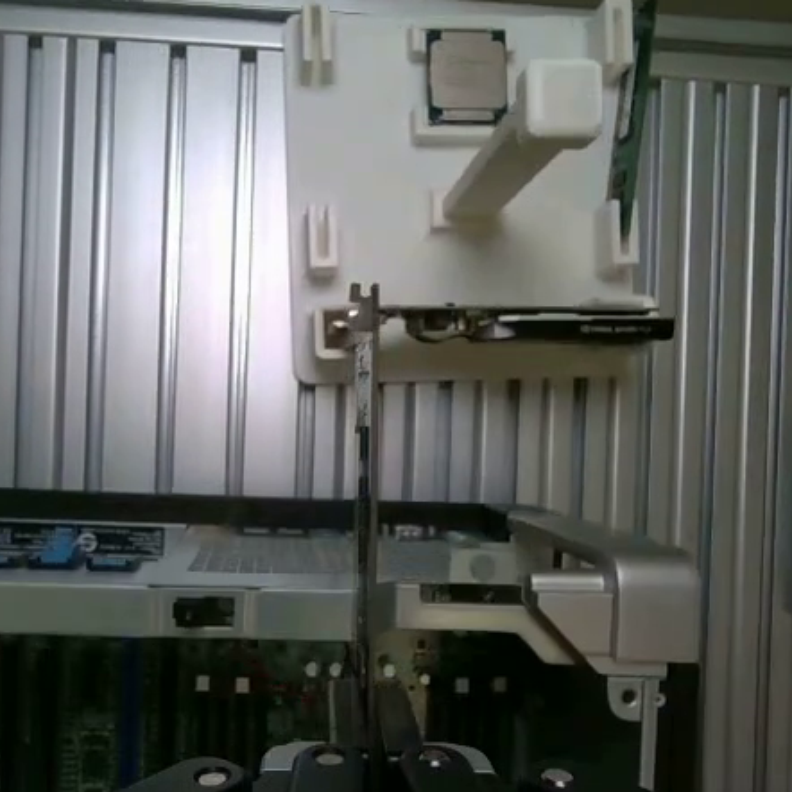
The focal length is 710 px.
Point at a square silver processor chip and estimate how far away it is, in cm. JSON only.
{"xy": [464, 58], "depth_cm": 38.2}
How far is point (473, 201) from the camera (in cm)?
35.9
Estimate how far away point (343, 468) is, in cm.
40.2
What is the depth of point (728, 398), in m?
0.417
